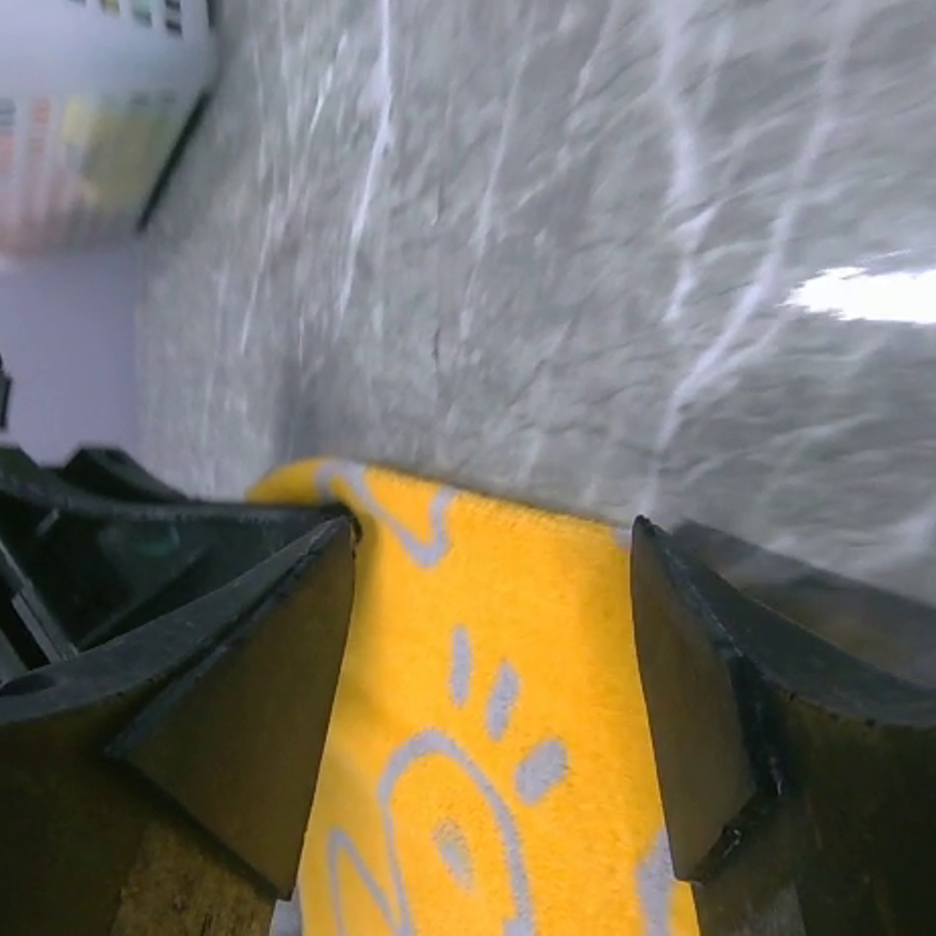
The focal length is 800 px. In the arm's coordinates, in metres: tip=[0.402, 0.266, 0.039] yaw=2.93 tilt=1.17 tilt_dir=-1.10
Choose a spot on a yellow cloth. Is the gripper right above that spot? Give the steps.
Yellow cloth: at (487, 803)
Spot straight below the gripper: (596, 530)
Gap right in the image ≈ -0.039 m
Gap up in the image ≈ -0.076 m
Image right, in the arm's axes = (cos(yaw), sin(yaw)) = (cos(2.93), sin(2.93)) = (-0.978, 0.210)
Image up, in the arm's axes = (-sin(yaw), cos(yaw)) = (-0.210, -0.978)
Move = gap right · image right + gap up · image up = -0.039 · (-0.978, 0.210) + (-0.076) · (-0.210, -0.978) = (0.054, 0.066) m
Goal = tip + move = (0.402, 0.266) + (0.054, 0.066) = (0.456, 0.332) m
Distance to move = √(0.054² + 0.066²) = 0.085 m
Lined up (within 0.02 m)? 0.085 ≥ 0.02, so no
